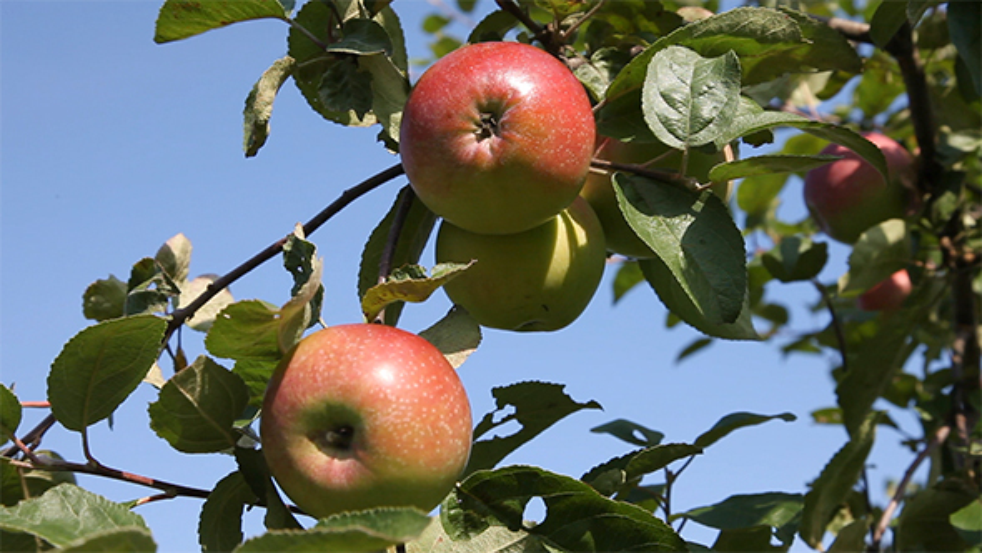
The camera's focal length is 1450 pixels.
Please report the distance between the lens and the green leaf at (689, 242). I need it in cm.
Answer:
53.8 centimetres
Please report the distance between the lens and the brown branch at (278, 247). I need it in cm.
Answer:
58.0 centimetres
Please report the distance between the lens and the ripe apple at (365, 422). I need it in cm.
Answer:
47.8 centimetres
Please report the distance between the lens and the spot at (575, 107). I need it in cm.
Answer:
54.9 centimetres
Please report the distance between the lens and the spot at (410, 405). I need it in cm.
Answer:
47.9 centimetres
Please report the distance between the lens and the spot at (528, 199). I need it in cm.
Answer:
54.2 centimetres
